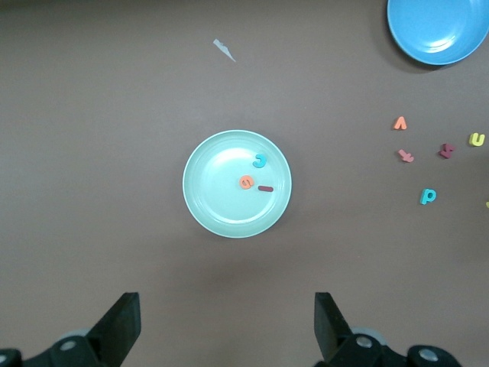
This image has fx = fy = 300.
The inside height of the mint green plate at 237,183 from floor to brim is 2 cm.
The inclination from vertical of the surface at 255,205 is 88°.
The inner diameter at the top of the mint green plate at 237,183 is 18 cm.
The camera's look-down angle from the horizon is 85°.
